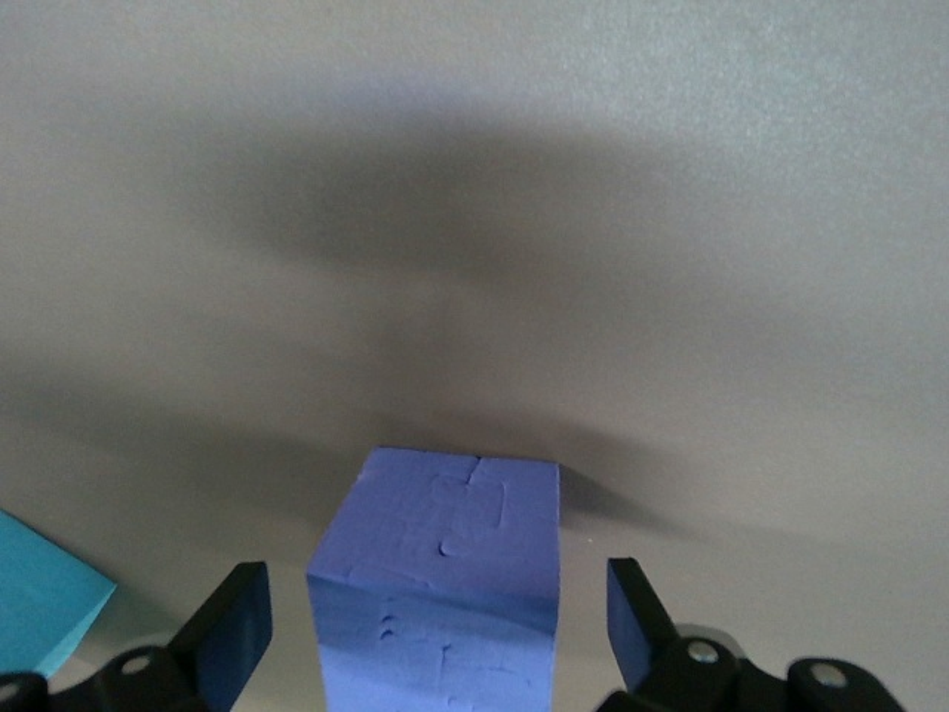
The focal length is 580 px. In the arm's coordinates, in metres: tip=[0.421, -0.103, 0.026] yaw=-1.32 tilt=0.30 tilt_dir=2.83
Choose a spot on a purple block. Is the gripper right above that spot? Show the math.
Purple block: at (445, 579)
Spot straight below the gripper: (439, 567)
Offset right in the picture ≈ 0.006 m
Offset up in the picture ≈ 0.017 m (measured in the arm's xy plane; from this camera angle, the point appears below the landing spot)
Picture right, in the arm's axes = (cos(yaw), sin(yaw)) = (cos(-1.32), sin(-1.32)) = (0.248, -0.969)
Picture up, in the arm's axes = (-sin(yaw), cos(yaw)) = (0.969, 0.248)
Move = offset right × picture right + offset up × picture up = 0.006 × (0.248, -0.969) + 0.017 × (0.969, 0.248) = (0.018, -0.002) m
Target = tip + move = (0.421, -0.103) + (0.018, -0.002) = (0.439, -0.105) m
Length of the move = √(0.018² + (-0.002)²) = 0.018 m
Lined up (within 0.02 m)? 0.018 < 0.02, so yes
